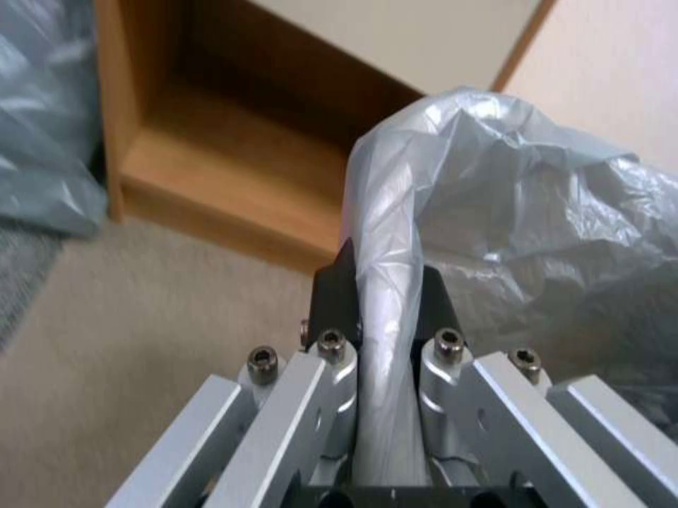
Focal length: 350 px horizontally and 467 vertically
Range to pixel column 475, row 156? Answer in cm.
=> 13.9 centimeters
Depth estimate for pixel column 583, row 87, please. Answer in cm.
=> 69.3 centimeters
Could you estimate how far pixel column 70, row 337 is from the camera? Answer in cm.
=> 36.3 centimeters
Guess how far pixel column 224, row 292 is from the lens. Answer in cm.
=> 46.2 centimeters
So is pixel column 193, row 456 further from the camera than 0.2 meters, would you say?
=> no
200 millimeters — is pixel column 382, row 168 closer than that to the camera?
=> yes
